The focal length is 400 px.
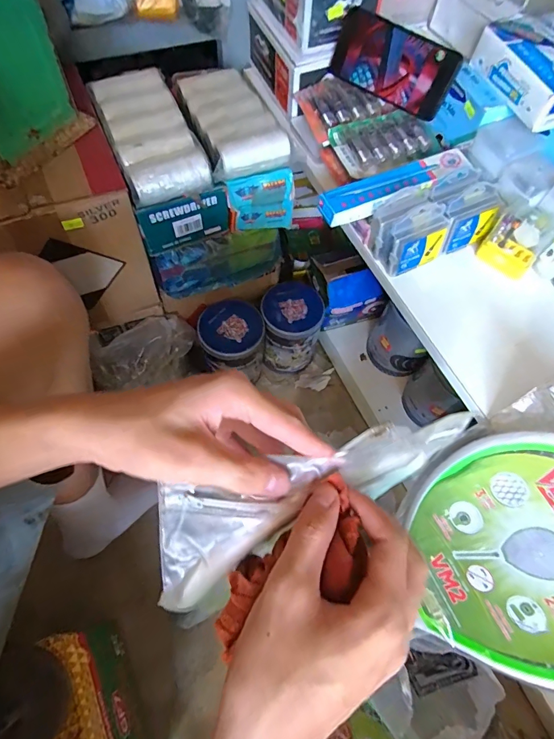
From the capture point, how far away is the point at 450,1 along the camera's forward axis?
1.836 ft

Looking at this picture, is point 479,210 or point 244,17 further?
point 244,17

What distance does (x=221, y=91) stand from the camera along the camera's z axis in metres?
0.559

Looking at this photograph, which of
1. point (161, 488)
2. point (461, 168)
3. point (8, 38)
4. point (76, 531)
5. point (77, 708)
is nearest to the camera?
point (161, 488)

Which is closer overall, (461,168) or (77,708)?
(77,708)

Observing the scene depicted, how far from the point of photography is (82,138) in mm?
500

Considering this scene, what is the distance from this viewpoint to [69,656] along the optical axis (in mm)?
438

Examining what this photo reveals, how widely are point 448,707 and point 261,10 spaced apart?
3.202 feet

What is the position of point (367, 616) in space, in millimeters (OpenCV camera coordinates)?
(43, 118, 192)

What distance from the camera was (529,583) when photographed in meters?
0.393

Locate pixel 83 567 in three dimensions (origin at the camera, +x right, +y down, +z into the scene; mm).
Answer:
(-331, 339, 689)

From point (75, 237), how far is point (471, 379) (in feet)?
1.811

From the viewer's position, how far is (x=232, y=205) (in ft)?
1.768

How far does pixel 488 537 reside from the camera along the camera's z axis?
1.373 feet

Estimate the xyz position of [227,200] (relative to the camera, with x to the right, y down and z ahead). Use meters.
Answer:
(-0.066, -0.223, 0.528)

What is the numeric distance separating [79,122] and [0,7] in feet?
0.427

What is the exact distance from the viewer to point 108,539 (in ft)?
2.075

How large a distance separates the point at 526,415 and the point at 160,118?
54.4 cm

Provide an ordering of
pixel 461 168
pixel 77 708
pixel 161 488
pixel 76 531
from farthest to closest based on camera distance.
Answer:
1. pixel 76 531
2. pixel 461 168
3. pixel 77 708
4. pixel 161 488

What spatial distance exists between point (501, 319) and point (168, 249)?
46.7 centimetres

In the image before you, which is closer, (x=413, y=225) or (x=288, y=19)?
(x=413, y=225)

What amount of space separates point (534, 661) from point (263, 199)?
60.1 centimetres

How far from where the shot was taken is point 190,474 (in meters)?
0.221
